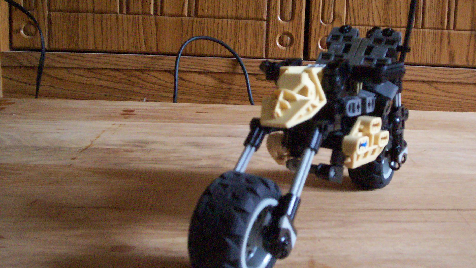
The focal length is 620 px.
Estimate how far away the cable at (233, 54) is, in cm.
97.0
